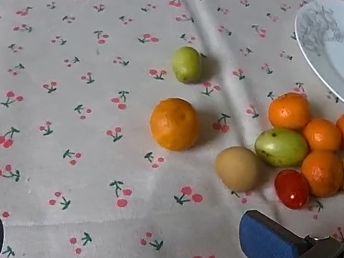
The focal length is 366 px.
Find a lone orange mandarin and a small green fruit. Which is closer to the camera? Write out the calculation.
Lone orange mandarin: pixel (174, 124), depth ~ 23.4 cm
Small green fruit: pixel (186, 65), depth ~ 28.0 cm
Comparison: 23.4 < 28.0
Closer: lone orange mandarin
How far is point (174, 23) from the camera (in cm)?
33.8
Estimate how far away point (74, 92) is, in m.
0.283
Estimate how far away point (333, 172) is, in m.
0.210
